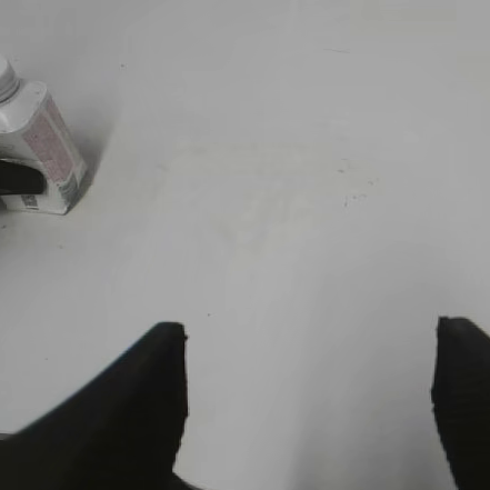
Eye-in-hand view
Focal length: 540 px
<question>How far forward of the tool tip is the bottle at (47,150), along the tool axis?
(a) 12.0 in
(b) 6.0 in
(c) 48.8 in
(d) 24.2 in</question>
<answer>a</answer>
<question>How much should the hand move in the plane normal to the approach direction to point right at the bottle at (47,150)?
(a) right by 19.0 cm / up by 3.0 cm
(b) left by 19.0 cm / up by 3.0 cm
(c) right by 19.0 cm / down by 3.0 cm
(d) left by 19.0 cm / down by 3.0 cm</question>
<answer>d</answer>
